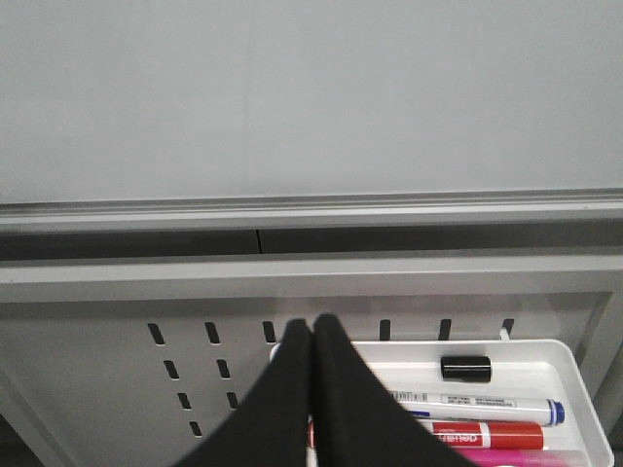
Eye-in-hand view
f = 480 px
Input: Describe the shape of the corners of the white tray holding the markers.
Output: Rounded corners
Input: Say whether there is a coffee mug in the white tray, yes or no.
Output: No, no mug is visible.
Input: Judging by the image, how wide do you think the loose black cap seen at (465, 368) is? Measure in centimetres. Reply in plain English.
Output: In reality, the loose black cap seen at (465, 368) is 1.9 cm wide.
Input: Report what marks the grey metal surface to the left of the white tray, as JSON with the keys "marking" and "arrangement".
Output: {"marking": "dark slots", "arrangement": "rows"}
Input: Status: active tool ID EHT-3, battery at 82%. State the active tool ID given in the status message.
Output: The active tool ID is EHT-3.
